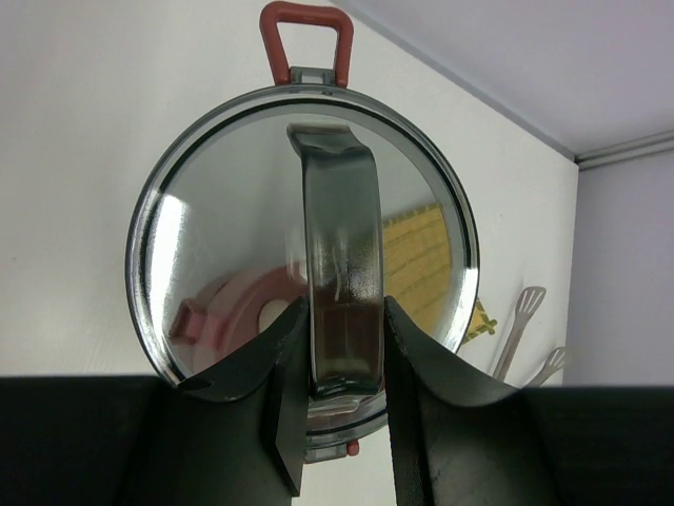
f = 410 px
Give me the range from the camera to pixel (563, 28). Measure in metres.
Somewhere near 0.532 metres.
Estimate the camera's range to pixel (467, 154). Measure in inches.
Roughly 25.6 inches.
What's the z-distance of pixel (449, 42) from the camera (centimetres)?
Maybe 59.1 centimetres.
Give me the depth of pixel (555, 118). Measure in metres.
I'd estimate 0.729 metres.
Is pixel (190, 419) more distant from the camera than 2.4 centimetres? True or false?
True
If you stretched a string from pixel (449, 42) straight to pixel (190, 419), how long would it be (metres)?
Roughly 0.658 metres.
